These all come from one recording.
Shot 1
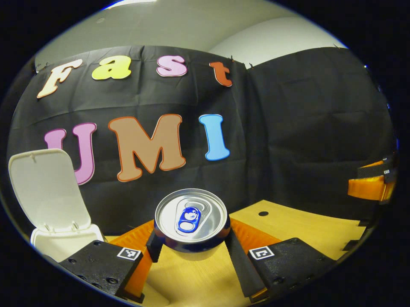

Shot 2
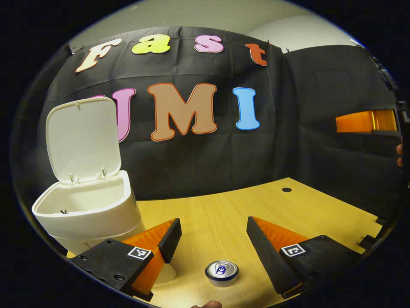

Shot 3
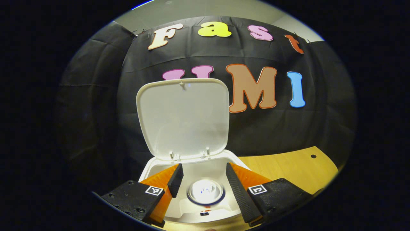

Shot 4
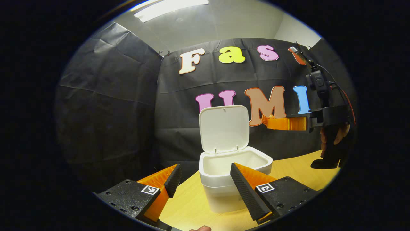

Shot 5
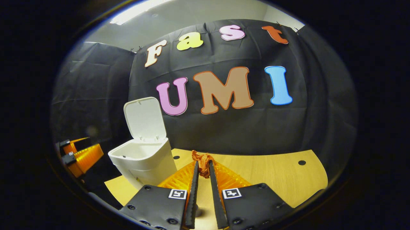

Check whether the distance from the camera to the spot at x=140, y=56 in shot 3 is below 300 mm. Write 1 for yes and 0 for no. 0
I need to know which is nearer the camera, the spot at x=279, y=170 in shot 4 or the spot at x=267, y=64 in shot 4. Comparing how far the spot at x=279, y=170 in shot 4 and the spot at x=267, y=64 in shot 4 are from the camera, the nearer is the spot at x=279, y=170 in shot 4.
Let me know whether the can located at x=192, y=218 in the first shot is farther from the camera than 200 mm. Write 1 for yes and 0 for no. 0
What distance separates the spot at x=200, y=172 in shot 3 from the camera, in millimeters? From the lens, the spot at x=200, y=172 in shot 3 is about 237 mm away.
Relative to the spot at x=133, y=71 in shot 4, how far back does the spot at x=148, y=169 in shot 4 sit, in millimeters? The depth of the spot at x=148, y=169 in shot 4 exceeds that of the spot at x=133, y=71 in shot 4 by 94 mm.
